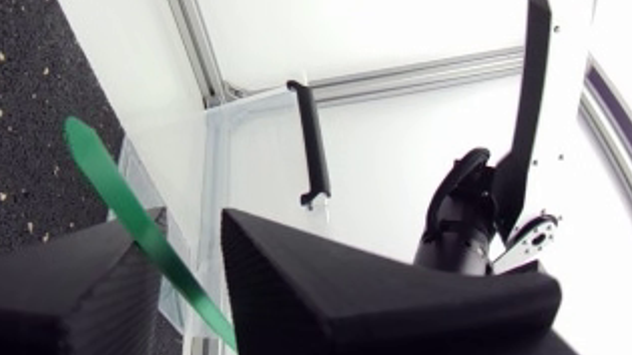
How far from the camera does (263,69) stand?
0.86m

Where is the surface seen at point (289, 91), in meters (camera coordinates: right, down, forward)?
(-0.021, -0.072, 0.378)

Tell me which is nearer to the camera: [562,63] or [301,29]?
[562,63]

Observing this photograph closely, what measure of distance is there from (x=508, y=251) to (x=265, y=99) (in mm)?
246

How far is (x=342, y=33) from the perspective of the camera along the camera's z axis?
2.693 ft

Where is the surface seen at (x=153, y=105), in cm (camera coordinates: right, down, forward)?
(-20.5, -9.0, 54.7)

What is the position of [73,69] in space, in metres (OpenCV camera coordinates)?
(-0.187, -0.082, 0.311)

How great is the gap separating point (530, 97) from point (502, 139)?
0.57 metres

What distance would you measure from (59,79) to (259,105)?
0.17m

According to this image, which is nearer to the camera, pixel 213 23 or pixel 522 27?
pixel 213 23

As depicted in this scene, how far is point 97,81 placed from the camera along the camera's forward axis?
0.35 meters

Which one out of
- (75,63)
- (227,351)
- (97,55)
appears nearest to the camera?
(75,63)

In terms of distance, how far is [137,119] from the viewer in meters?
0.48

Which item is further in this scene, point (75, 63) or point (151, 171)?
point (151, 171)

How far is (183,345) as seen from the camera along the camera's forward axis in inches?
19.95

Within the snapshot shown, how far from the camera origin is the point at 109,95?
0.41 meters

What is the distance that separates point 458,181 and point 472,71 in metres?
0.63

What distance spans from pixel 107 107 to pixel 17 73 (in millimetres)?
136

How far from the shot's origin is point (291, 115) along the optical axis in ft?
1.22

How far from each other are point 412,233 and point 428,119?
252mm

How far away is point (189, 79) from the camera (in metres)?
0.75

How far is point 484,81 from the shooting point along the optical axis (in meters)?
0.92

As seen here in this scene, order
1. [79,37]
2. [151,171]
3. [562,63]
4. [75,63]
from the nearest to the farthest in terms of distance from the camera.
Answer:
[562,63] < [75,63] < [79,37] < [151,171]
